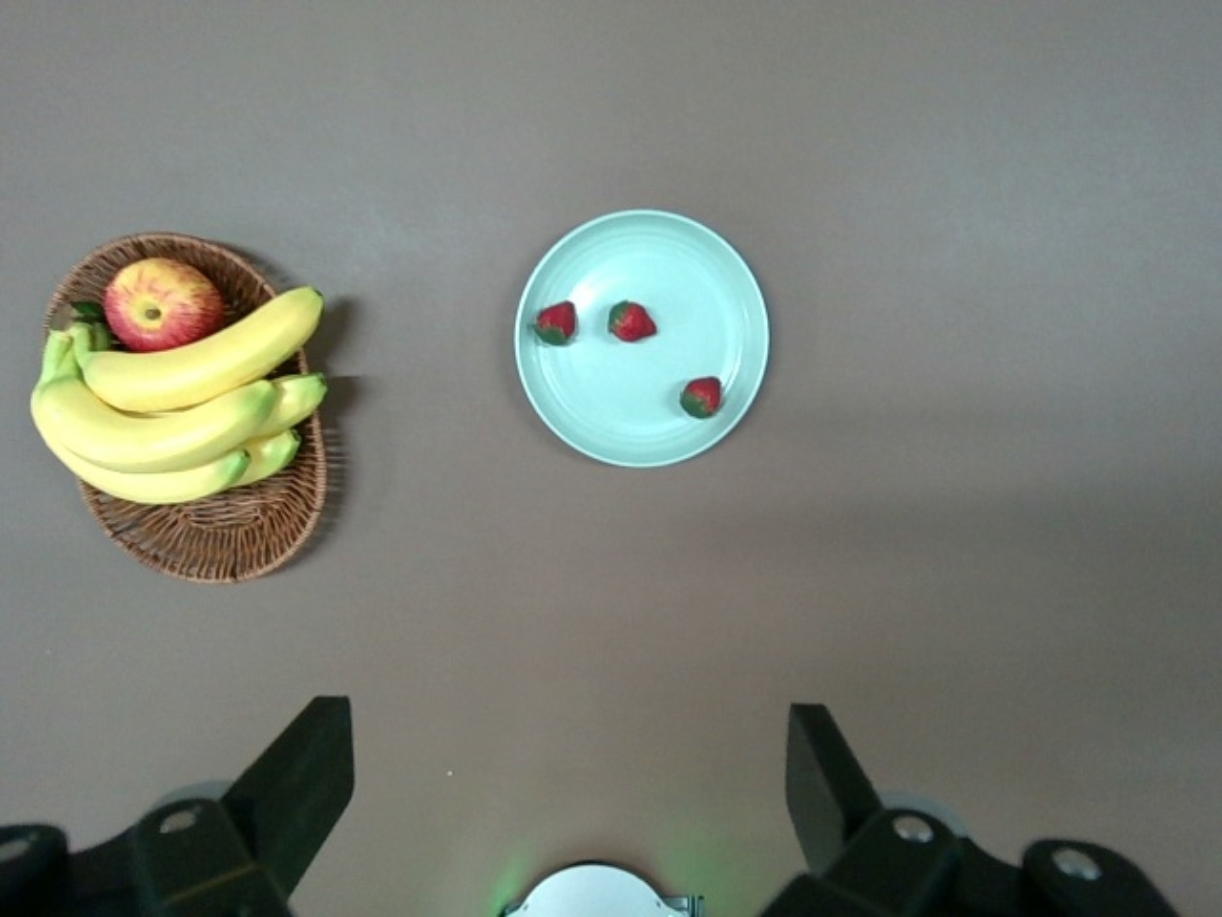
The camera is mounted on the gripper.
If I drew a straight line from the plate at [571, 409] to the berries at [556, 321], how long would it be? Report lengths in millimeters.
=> 75mm.
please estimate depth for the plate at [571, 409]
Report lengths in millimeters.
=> 606mm.
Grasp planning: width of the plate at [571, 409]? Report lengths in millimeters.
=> 201mm.
